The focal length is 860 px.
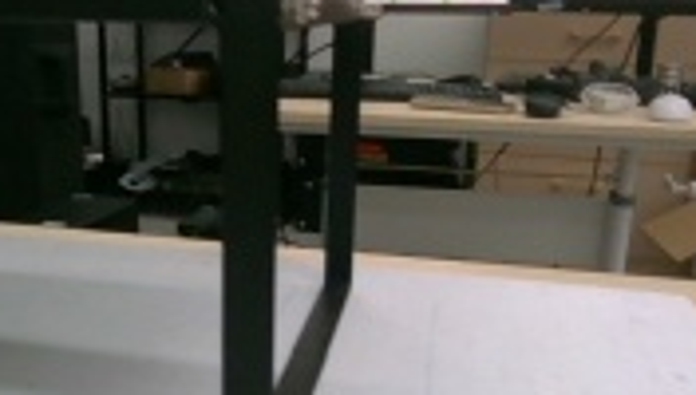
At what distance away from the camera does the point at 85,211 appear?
190.0 cm

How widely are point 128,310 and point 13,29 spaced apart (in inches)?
88.76

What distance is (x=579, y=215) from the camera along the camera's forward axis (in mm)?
1849

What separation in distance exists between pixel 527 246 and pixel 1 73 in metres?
1.566

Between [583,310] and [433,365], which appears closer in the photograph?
[433,365]

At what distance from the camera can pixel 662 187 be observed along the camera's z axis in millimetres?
2292

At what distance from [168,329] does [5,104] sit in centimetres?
230.2

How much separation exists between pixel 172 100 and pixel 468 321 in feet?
10.430

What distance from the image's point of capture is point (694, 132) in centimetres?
132.5

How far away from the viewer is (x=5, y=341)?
0.353 m

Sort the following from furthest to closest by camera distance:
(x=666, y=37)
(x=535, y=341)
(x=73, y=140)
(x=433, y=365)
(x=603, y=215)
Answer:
(x=73, y=140), (x=666, y=37), (x=603, y=215), (x=535, y=341), (x=433, y=365)

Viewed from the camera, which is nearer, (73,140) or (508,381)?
(508,381)

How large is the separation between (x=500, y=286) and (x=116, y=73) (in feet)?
10.405

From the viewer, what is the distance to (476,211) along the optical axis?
1887 mm

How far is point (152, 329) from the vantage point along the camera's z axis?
37.6cm

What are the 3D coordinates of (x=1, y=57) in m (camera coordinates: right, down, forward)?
(-1.000, -0.406, 2.433)

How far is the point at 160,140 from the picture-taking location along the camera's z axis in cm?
352.5

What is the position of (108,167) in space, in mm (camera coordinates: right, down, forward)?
(-957, -118, 3378)

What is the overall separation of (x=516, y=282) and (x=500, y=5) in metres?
1.320

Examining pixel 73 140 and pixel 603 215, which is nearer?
pixel 603 215

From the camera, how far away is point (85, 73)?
10.835 ft

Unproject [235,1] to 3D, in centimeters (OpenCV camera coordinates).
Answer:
(-2.8, -4.8, 21.4)

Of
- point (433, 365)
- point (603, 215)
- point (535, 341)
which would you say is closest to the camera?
point (433, 365)
